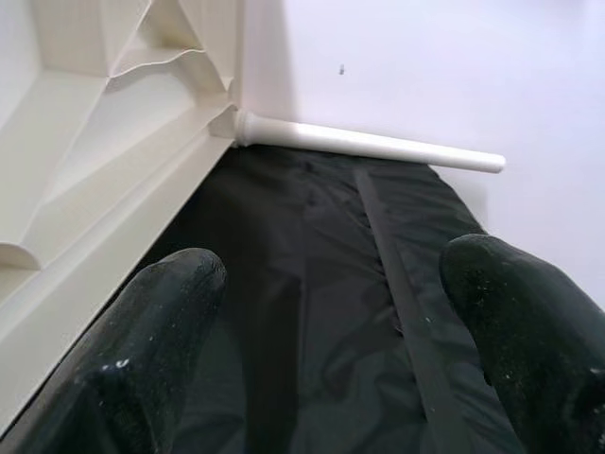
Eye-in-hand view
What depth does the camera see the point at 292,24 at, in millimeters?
around 474 millimeters
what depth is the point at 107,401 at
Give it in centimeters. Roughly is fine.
around 6 centimeters
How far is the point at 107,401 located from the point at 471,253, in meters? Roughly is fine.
around 0.08 meters
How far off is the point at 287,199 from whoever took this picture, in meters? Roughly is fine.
around 0.41 meters
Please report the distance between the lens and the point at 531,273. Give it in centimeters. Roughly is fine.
around 7 centimeters
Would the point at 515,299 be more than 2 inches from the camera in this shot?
yep
